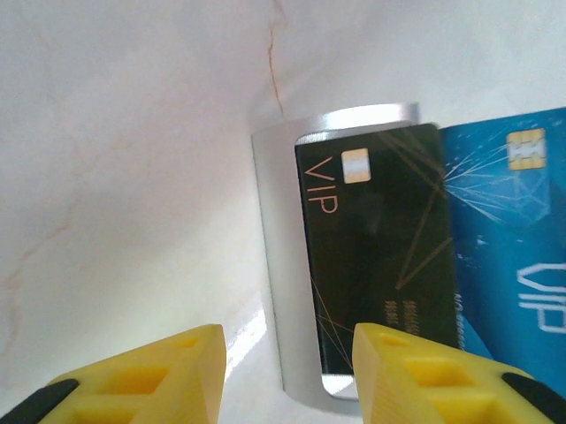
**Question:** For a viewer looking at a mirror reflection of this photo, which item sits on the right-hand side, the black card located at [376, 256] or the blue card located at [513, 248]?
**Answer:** The black card

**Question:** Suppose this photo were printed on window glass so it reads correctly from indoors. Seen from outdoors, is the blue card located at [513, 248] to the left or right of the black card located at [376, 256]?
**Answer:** Left

